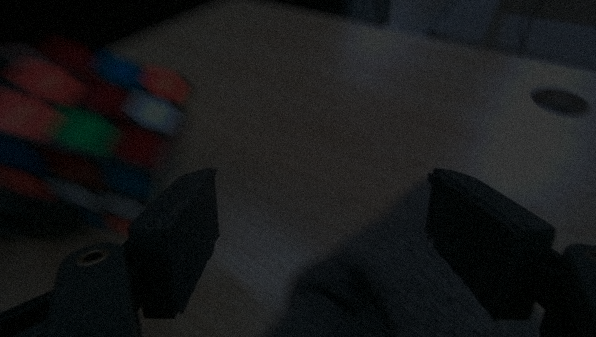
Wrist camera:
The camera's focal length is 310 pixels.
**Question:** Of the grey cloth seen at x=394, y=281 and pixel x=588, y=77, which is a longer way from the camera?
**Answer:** pixel x=588, y=77

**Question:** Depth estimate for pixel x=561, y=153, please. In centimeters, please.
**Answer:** 26.3cm

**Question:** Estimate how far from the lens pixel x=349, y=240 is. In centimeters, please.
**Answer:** 21.6cm

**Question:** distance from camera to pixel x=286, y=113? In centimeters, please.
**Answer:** 32.5cm

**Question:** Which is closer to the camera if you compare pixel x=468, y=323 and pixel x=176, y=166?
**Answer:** pixel x=468, y=323

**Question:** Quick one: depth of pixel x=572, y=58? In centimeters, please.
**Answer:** 121.8cm

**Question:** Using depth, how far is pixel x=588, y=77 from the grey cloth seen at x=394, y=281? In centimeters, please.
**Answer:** 34.8cm

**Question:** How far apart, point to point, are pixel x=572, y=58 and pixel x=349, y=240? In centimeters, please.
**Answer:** 154.5cm

